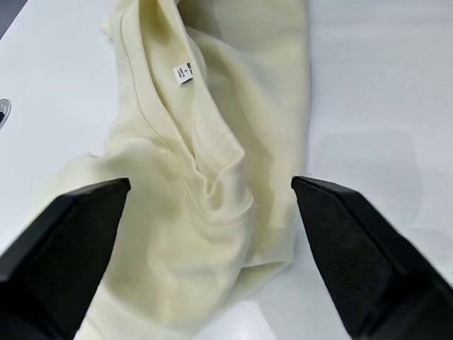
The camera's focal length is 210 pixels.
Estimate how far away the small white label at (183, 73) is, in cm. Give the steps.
Real span ≈ 1.4 cm
Edges: (180, 64), (187, 82)
Span in pixels = √((187 - 180)² + (82 - 64)²) = 19 px
Distance from the camera = focal length × real span / span in pixels = 210 × 1.4 / 19 = 15.5 cm
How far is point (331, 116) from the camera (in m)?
0.16
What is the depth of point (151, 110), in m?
0.16
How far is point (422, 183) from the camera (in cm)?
13.0
